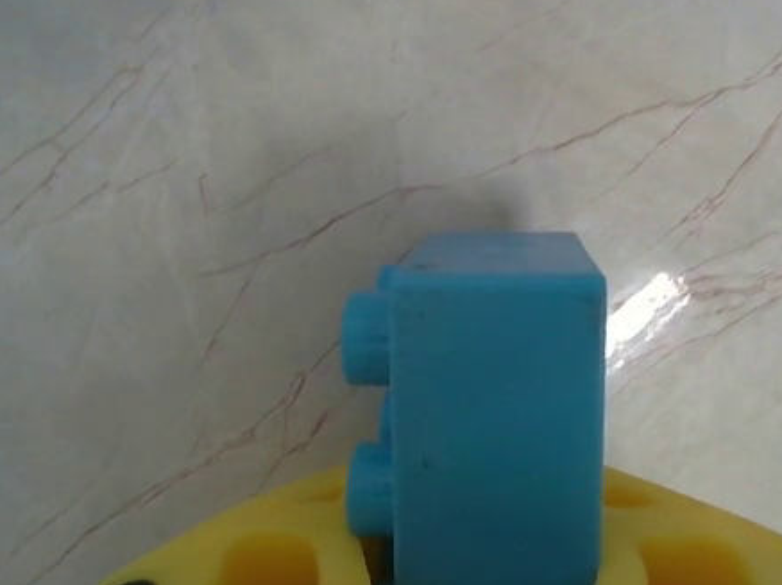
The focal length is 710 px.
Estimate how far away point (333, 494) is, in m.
0.081
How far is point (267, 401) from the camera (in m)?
0.093
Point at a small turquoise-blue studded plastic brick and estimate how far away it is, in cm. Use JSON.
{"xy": [482, 330], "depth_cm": 6.3}
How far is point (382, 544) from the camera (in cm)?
7.0
